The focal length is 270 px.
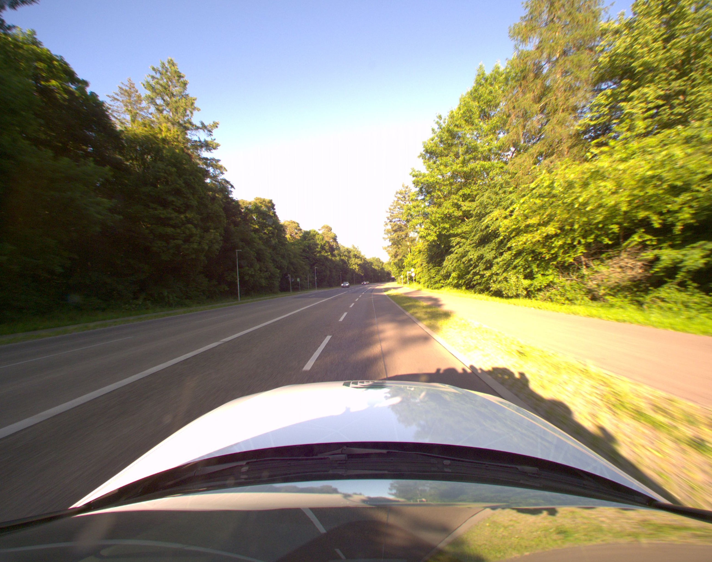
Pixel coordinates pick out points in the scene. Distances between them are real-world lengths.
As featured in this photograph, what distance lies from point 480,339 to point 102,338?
36.6 feet

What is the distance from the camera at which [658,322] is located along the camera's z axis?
7274 mm

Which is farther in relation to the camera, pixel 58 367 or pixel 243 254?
pixel 243 254

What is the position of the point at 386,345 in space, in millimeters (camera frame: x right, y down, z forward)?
(613, 1592, 6500)

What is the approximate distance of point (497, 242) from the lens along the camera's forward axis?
16387 millimetres

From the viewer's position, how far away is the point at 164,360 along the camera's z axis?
563 cm

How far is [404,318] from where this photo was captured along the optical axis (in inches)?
451

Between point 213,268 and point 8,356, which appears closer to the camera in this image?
point 8,356

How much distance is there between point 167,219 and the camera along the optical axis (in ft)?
60.7

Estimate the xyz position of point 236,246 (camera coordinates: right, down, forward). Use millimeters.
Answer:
(-13433, -3487, 28820)

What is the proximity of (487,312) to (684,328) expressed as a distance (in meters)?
5.69

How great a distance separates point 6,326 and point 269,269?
92.5 feet

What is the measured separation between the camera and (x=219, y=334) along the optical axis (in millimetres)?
8423

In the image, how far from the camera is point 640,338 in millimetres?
6157

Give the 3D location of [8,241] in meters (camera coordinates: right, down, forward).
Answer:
(-14.72, -1.55, 11.13)

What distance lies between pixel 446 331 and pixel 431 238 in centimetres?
1699

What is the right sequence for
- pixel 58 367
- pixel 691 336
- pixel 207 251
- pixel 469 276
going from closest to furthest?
1. pixel 58 367
2. pixel 691 336
3. pixel 469 276
4. pixel 207 251

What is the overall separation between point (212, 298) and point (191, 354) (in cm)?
2851

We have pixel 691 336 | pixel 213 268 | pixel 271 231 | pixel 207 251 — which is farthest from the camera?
pixel 271 231

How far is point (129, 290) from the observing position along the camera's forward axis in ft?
58.5

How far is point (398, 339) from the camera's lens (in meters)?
7.15

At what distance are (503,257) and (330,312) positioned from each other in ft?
40.0

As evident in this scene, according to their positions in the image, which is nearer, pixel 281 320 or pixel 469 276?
pixel 281 320
